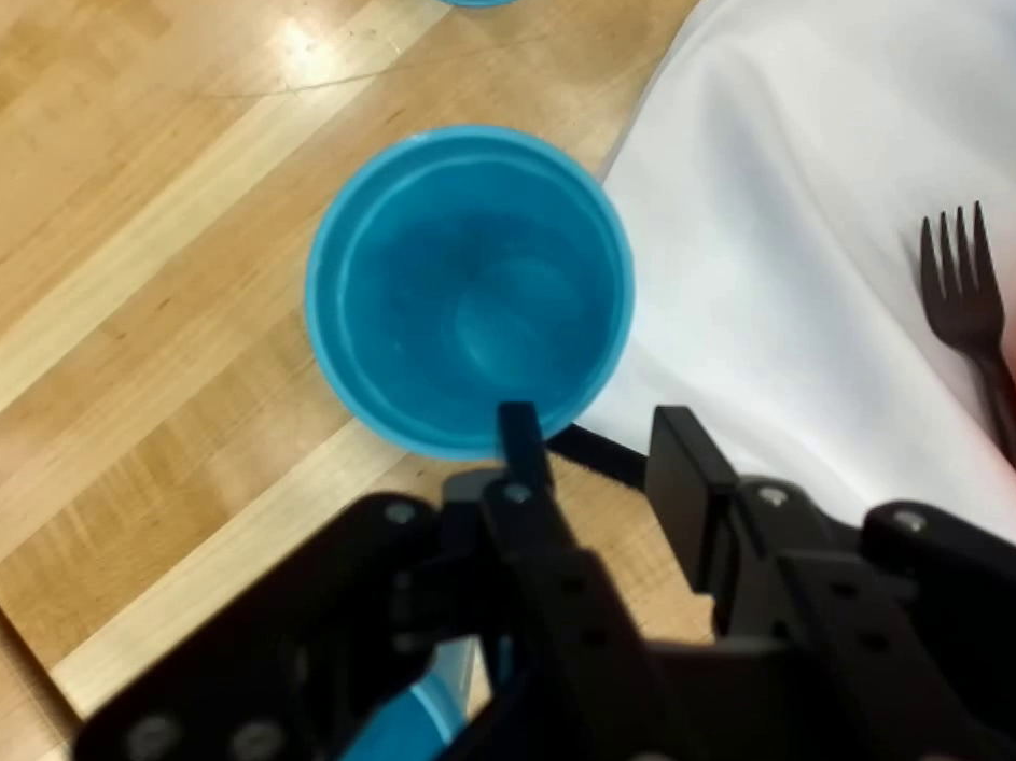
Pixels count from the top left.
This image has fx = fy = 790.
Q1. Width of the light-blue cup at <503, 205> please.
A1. 7.5 centimeters.

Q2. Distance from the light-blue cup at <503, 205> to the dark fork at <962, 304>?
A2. 19.6 centimeters.

